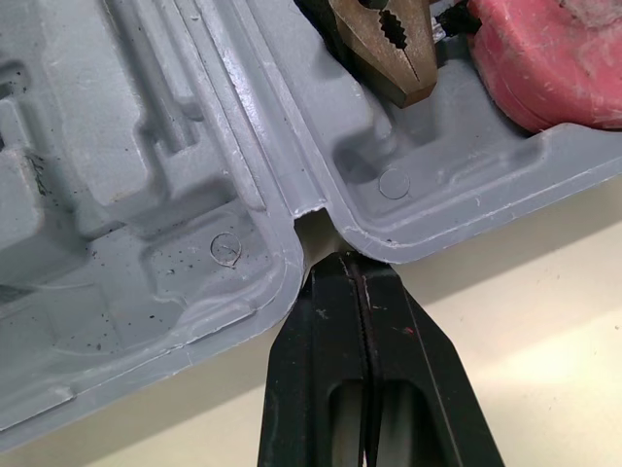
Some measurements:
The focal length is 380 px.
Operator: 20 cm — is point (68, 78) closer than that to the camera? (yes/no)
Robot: yes
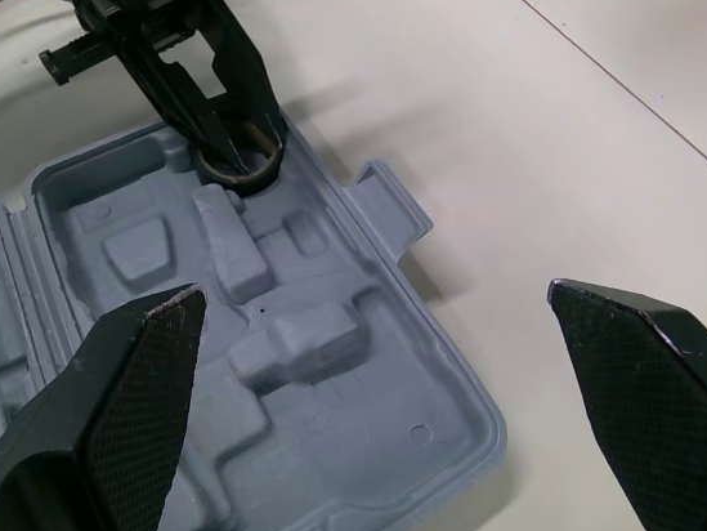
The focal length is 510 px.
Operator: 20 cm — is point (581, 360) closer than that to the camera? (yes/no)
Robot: yes
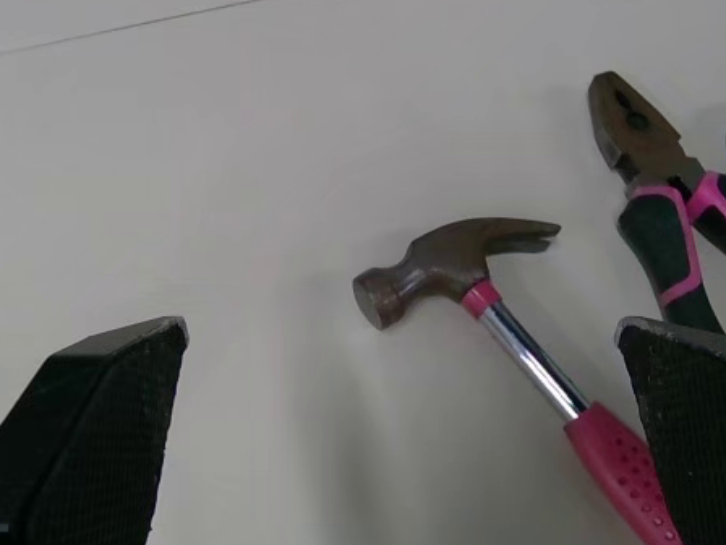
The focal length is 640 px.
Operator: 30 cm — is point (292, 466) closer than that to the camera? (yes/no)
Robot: yes
